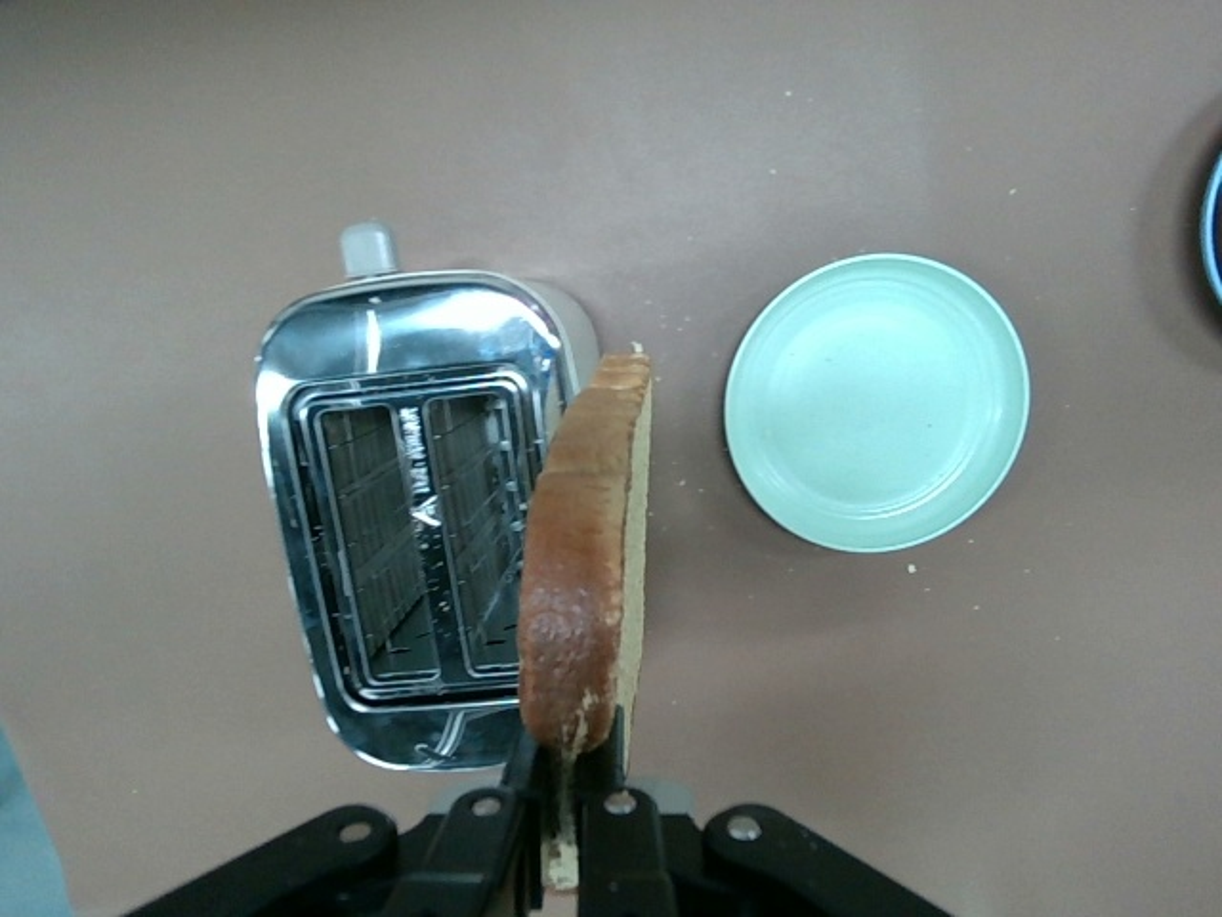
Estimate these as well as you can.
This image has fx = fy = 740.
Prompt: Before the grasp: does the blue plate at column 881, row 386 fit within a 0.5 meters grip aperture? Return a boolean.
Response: true

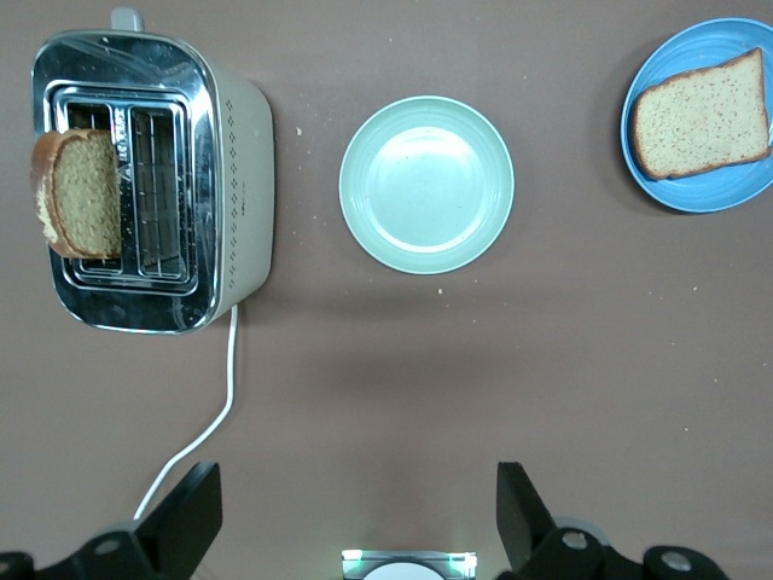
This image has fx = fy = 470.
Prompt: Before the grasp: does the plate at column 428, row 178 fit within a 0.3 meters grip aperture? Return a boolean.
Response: true

